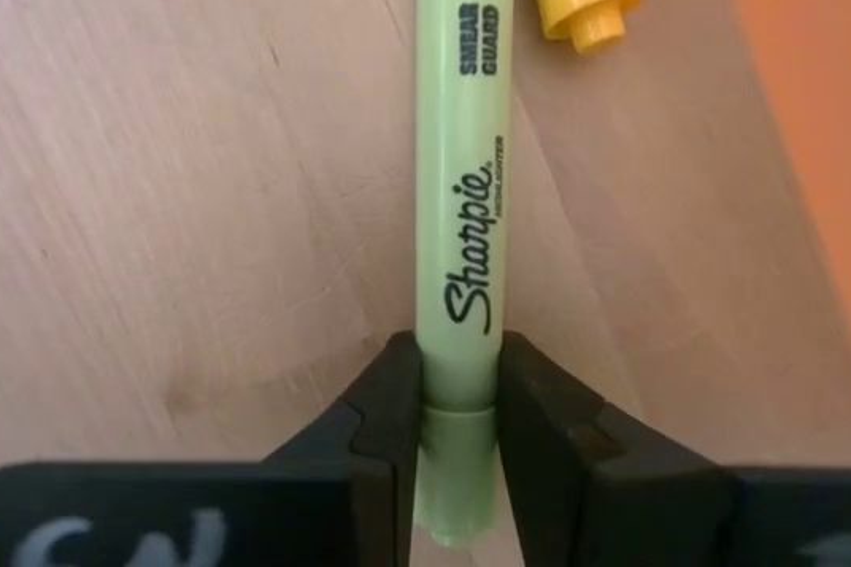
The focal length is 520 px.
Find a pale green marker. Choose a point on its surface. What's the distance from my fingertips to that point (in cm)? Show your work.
Where the fingertips would meet: at (463, 368), depth ≈ 10.9 cm
Pale green marker: at (465, 24), depth ≈ 9.0 cm
Forward = object depth − fingertip depth = 9.0 − 10.9 = -1.9 cm
Right of the fingertips ≈ -0.1 cm
Down from the fingertips ≈ -6.3 cm
Distance = √(forward² + right² + down²) = √((-1.9)² + (-0.1)² + (-6.3)²) = 6.6 cm
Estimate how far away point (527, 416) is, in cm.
8.0
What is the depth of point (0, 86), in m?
0.10
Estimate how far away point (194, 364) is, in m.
0.11
